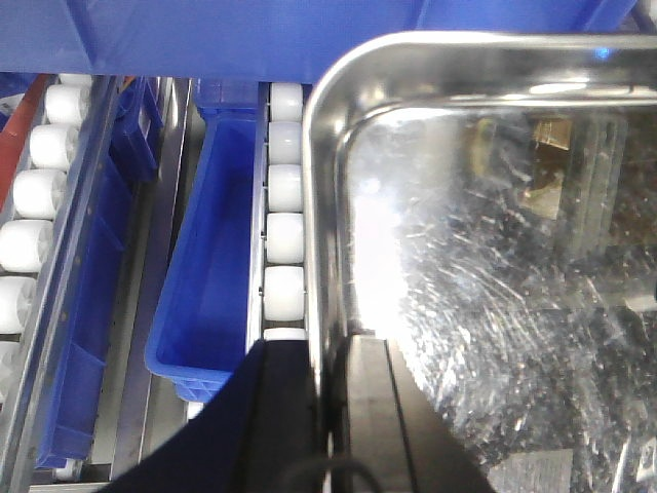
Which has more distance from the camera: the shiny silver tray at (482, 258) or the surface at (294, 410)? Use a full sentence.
Of the surface at (294, 410) and the shiny silver tray at (482, 258), the more distant from the viewpoint is the shiny silver tray at (482, 258).

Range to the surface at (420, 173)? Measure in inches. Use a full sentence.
The surface at (420, 173) is at a depth of 7.0 in.

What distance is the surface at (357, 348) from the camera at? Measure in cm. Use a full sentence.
The surface at (357, 348) has a depth from the camera of 10.4 cm.

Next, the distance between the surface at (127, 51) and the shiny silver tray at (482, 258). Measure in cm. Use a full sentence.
From the surface at (127, 51) to the shiny silver tray at (482, 258) it is 24.5 cm.

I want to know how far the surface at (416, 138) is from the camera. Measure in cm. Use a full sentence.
Relative to the camera, the surface at (416, 138) sits at a depth of 18.0 cm.

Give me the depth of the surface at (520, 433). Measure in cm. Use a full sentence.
The camera sees the surface at (520, 433) at a depth of 15.6 cm.

